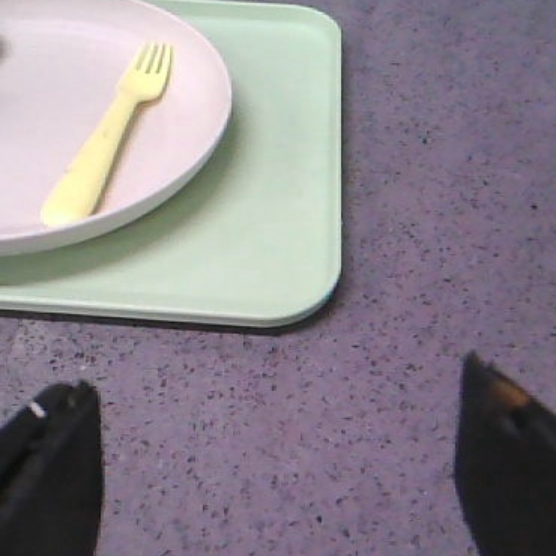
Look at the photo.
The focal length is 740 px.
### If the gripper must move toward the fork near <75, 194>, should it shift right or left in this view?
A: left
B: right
A: left

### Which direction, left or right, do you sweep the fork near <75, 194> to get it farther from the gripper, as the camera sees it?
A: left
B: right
A: left

